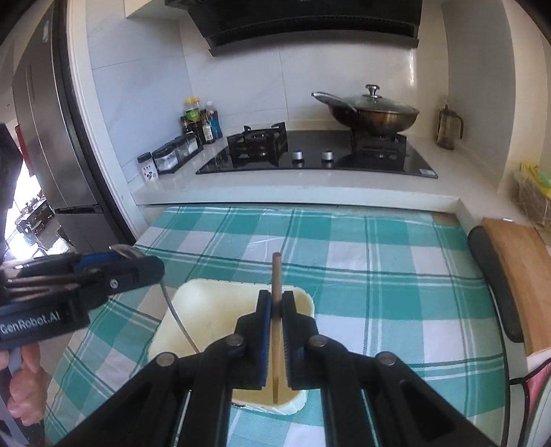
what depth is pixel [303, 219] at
about 0.519 meters
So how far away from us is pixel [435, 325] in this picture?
about 0.262 meters
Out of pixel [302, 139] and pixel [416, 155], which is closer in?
pixel [416, 155]
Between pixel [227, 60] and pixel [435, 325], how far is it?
about 1.207 meters
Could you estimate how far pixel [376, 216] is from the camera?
about 0.490 meters
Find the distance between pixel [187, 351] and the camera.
about 0.228 meters
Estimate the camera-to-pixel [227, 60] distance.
about 0.836 meters
